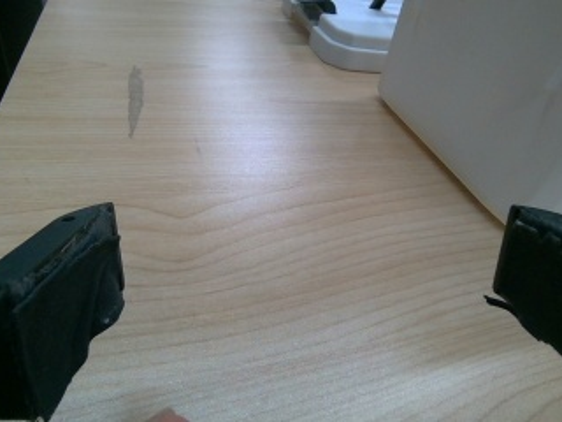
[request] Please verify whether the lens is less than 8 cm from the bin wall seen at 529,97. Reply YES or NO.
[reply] NO.
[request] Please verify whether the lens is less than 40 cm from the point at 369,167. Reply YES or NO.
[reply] YES.
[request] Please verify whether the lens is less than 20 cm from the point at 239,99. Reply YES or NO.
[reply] NO.
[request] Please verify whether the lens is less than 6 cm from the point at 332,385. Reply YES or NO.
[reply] NO.
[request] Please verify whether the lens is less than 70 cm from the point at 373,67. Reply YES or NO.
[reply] YES.
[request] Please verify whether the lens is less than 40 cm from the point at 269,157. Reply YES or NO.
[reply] YES.
